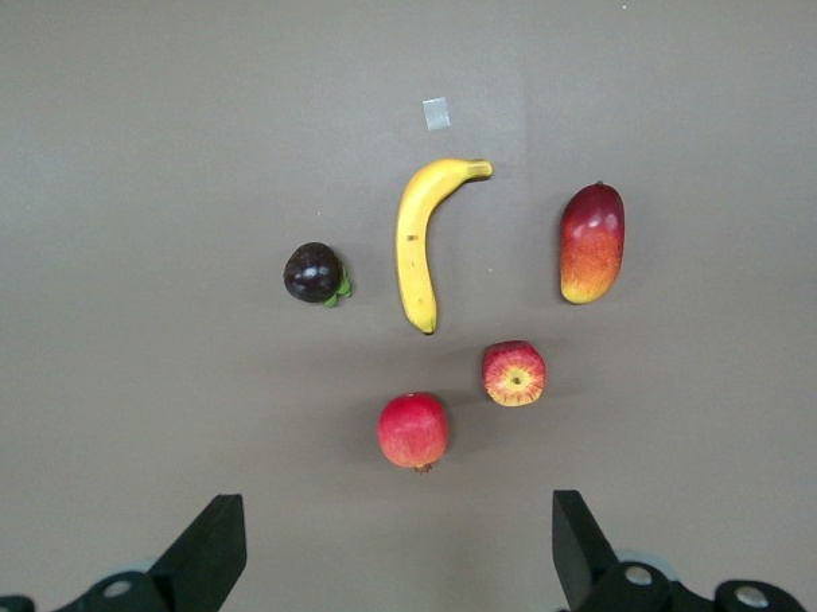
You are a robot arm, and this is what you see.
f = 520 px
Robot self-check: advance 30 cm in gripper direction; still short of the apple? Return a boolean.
True
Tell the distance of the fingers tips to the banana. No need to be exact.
39 cm
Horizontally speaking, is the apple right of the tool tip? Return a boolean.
True
